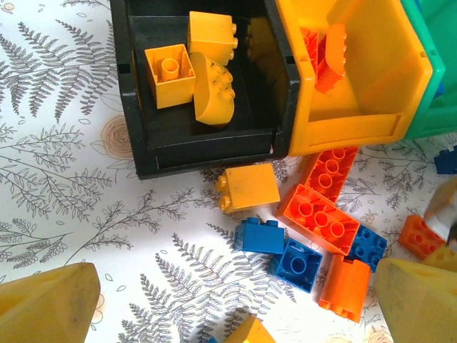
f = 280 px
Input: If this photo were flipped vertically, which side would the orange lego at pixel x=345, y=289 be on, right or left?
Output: right
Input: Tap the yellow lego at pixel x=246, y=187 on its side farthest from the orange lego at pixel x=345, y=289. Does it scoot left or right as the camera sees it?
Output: right
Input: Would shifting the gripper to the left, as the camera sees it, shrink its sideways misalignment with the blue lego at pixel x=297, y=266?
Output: no
